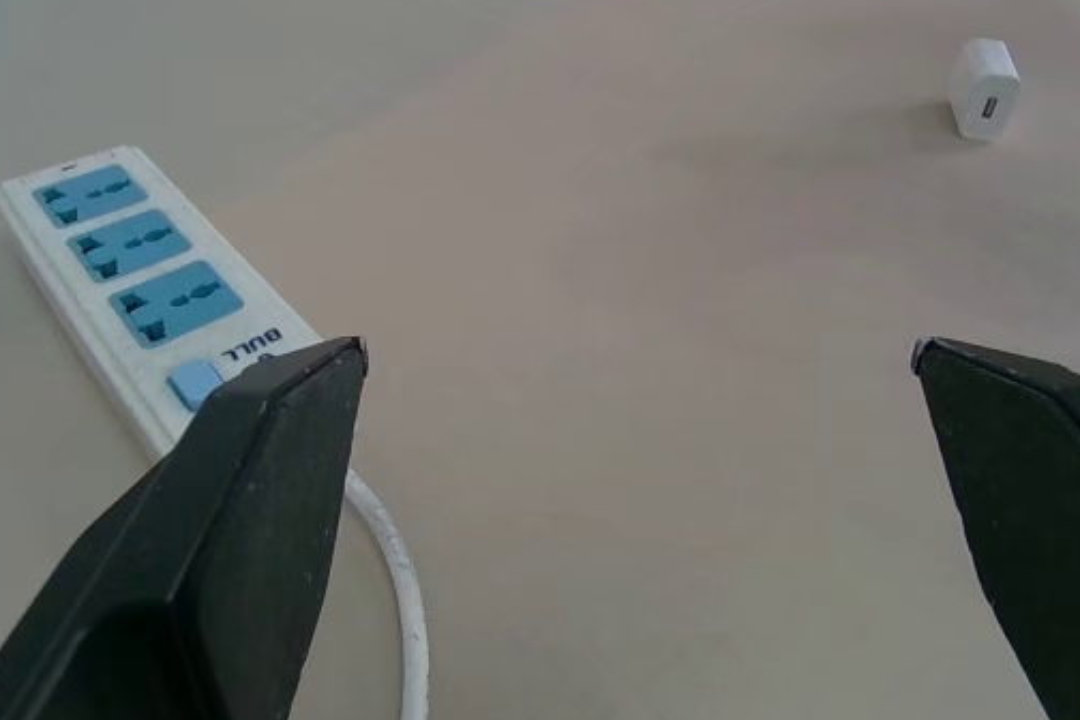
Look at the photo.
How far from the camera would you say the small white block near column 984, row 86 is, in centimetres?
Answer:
It's roughly 43.2 centimetres from the lens.
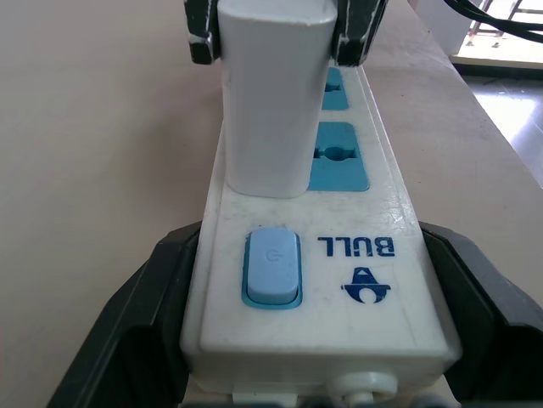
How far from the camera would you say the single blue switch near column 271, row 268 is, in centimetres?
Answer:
It's roughly 7.4 centimetres from the lens.
